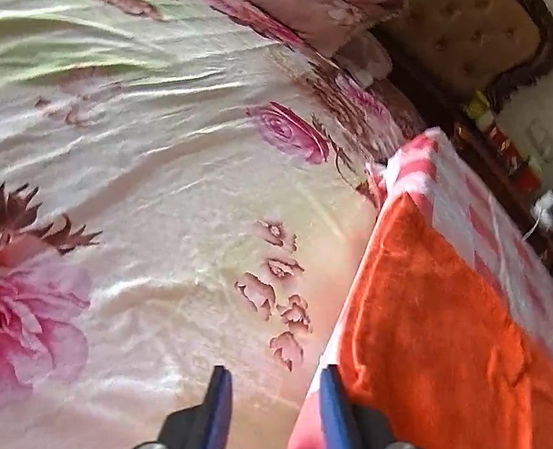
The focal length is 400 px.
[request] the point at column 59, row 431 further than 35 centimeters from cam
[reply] no
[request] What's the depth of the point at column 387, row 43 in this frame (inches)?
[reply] 52.3 inches
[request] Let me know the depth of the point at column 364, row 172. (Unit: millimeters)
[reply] 618 millimeters
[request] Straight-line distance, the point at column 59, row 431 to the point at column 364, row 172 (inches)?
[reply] 21.7 inches
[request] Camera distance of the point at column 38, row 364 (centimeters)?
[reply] 18.1 centimeters
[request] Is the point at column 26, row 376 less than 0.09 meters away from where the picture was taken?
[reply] no
